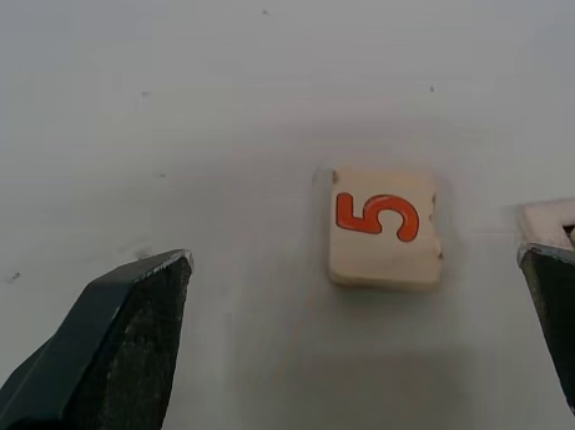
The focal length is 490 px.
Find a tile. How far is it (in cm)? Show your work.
Pixel: (384, 244)
Edge pixels: (330, 225), (435, 232)
Size in the image = √((435 − 330)² + (232 − 225)²) = 105 px
Actual size ≈ 2.6 cm
Depth = focal length × actual size ÷ size in the image = 490 × 2.6 ÷ 105 = 12.1 cm
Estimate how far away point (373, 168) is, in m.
0.14
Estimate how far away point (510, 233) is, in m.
0.13
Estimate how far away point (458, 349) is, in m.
0.11
